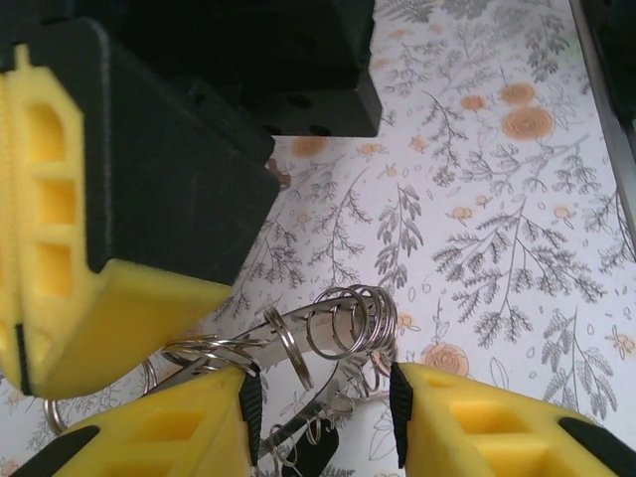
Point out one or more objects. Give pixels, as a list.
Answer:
- keyring [343, 324]

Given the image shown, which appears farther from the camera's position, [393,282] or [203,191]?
[393,282]

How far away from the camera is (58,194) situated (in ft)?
0.218

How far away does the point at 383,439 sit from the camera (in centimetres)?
22.9

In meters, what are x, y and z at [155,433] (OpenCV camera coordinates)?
(-0.030, 0.035, 0.069)

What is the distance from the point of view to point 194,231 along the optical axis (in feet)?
0.249

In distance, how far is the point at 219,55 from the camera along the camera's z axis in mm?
87

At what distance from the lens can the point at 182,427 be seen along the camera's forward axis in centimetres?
7.3

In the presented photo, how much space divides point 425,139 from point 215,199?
0.310 metres

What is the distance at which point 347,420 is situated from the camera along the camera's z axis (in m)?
0.241

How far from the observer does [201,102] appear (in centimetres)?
8.2

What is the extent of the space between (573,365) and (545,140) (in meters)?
0.182

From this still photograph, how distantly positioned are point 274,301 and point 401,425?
0.227m

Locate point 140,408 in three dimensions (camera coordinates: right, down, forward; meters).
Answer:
(-0.033, 0.031, 0.070)

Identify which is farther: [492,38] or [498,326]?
[492,38]

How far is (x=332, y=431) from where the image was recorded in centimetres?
23.7

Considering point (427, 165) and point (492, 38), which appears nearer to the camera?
point (427, 165)

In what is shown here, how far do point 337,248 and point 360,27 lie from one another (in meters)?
0.241
